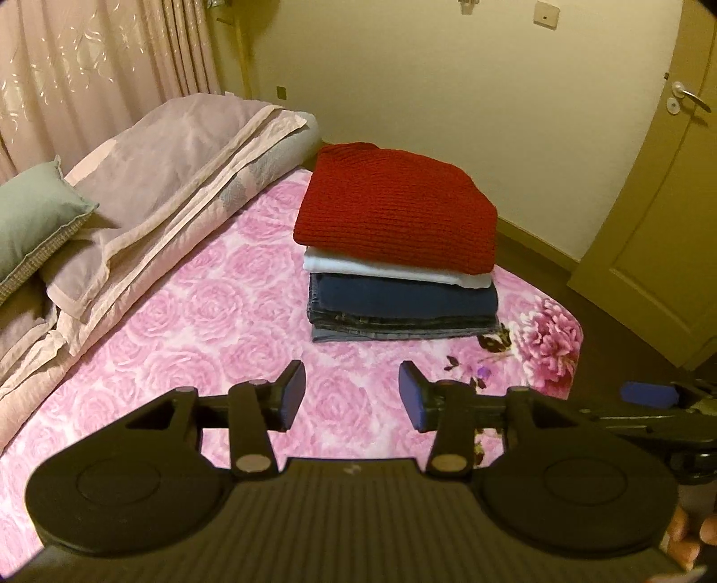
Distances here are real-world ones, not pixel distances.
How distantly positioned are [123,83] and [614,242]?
2310 millimetres

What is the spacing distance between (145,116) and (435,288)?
92.1cm

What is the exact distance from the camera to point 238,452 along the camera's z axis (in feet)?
0.209

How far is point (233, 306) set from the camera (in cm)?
59.0

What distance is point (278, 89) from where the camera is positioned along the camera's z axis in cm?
174.0

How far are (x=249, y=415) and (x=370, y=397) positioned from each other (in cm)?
43.1

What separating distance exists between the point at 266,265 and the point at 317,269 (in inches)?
9.38

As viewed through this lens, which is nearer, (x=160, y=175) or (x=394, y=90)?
(x=160, y=175)

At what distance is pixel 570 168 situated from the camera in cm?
108.3

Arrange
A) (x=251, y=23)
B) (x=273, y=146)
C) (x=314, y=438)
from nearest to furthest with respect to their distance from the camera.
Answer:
(x=314, y=438), (x=273, y=146), (x=251, y=23)

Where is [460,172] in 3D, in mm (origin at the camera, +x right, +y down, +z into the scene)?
(184, -194, 523)

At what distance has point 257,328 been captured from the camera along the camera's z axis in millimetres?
564

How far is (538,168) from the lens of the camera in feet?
3.888

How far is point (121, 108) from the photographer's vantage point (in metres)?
1.148

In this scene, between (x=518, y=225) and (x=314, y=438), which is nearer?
(x=314, y=438)

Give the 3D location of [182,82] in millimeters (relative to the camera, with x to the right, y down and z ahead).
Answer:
(-892, -1071, 1338)

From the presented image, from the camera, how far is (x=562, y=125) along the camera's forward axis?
3.251 ft

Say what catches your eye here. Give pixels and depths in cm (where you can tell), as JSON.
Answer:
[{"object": "green pillow", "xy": [32, 215]}, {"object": "folded quilt", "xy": [179, 180], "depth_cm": 60.2}, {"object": "big printed flower", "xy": [556, 341], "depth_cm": 53.0}, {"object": "pink blanket", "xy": [188, 341], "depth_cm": 54.4}, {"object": "white garment", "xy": [386, 269], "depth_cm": 44.4}, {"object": "door", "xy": [663, 224]}]
